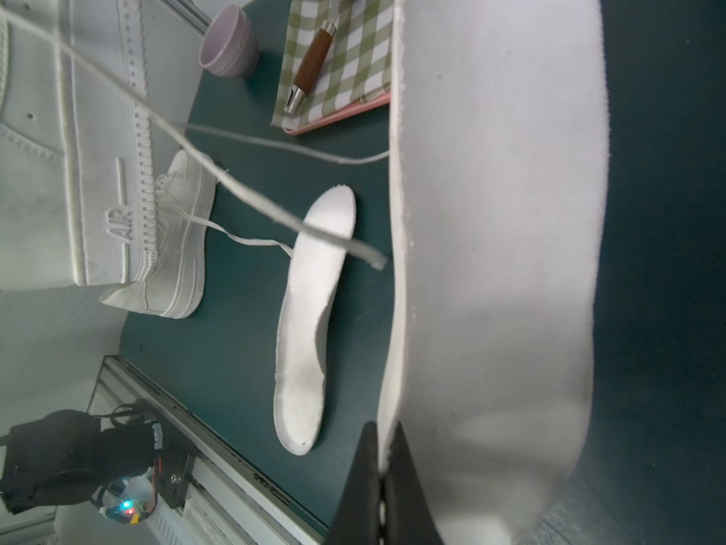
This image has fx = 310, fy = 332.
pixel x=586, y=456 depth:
0.188 m
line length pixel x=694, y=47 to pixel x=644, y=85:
0.033 m
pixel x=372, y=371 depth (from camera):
0.286 m
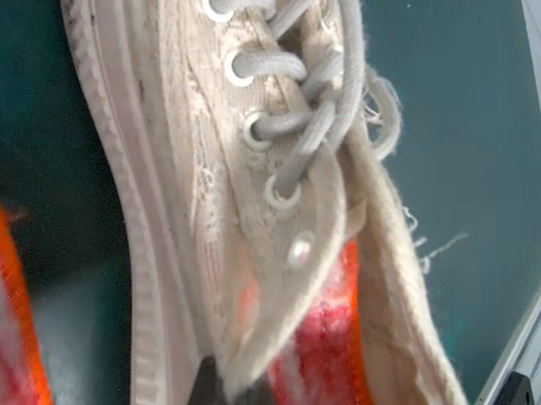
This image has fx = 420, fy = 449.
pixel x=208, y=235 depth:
0.098 m
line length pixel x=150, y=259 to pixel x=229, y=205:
0.024 m
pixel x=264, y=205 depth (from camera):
0.105 m
